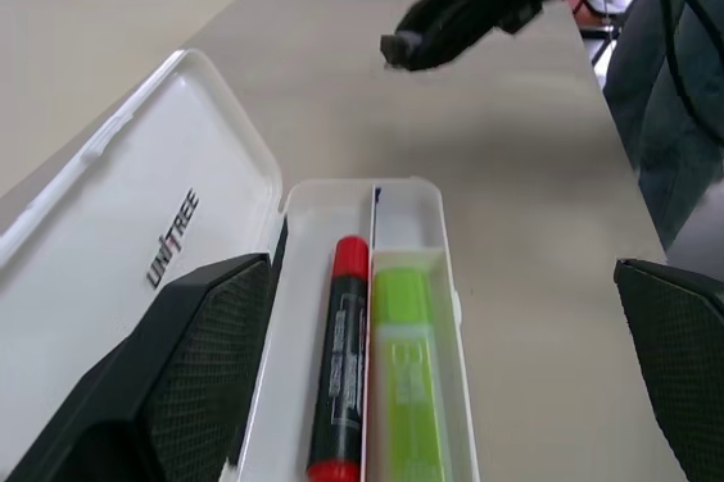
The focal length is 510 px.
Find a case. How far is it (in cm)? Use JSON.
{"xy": [81, 274], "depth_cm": 15.4}
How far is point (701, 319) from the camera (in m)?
0.074
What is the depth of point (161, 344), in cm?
6.4
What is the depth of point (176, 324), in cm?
6.7
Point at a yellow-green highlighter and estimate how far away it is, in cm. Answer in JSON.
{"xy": [415, 477], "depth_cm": 17.7}
